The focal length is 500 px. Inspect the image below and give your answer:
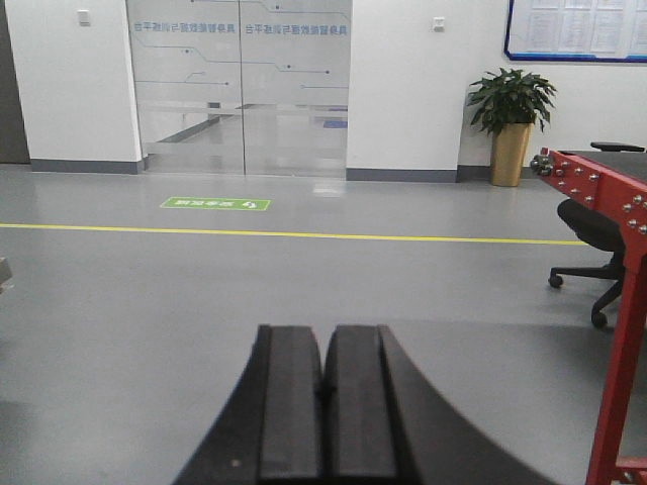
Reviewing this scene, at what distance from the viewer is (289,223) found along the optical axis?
3.146 m

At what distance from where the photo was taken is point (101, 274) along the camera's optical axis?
7.812 ft

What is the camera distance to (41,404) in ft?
4.920

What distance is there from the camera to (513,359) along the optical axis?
1.769 metres

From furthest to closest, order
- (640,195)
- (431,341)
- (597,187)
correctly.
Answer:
(431,341) → (597,187) → (640,195)

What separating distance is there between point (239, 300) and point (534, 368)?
3.896 feet

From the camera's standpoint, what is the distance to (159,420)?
1445 mm

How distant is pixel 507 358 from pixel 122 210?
8.580 feet

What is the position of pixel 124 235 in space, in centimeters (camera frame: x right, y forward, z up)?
(-115.7, 288.8, -5.6)

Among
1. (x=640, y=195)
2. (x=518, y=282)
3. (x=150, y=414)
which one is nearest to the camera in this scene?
(x=640, y=195)

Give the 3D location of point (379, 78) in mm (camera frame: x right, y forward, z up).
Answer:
(459, 4085, 1222)

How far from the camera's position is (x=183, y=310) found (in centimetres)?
205.7

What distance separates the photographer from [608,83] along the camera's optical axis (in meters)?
4.212

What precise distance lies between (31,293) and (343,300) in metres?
1.372

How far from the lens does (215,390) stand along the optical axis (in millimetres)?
1577

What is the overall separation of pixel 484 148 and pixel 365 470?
4511 mm

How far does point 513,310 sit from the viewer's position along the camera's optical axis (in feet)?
6.900

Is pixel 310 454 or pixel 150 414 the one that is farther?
pixel 150 414

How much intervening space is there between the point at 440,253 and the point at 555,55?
2509mm

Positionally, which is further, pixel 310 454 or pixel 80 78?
pixel 80 78

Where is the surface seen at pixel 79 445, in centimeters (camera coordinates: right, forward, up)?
(-66.1, 134.7, -59.3)

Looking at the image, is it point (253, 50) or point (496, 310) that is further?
point (253, 50)

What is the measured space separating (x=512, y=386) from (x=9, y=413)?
1542 millimetres
